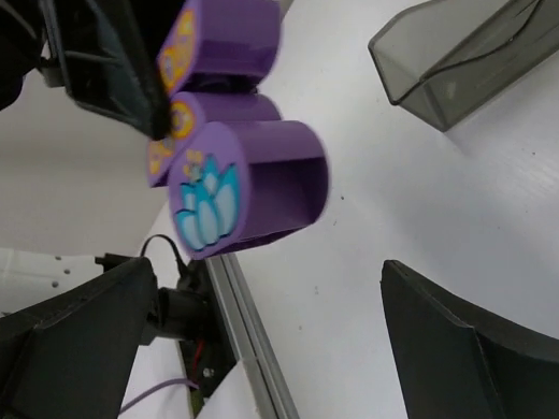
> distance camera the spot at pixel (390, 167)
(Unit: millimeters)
~379mm
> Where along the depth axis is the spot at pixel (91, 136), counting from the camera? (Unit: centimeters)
~67cm
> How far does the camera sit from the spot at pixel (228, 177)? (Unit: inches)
~5in
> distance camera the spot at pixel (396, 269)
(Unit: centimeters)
~13cm
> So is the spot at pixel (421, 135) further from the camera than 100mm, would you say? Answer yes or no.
yes
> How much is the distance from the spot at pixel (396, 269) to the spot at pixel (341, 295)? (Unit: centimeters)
~26cm
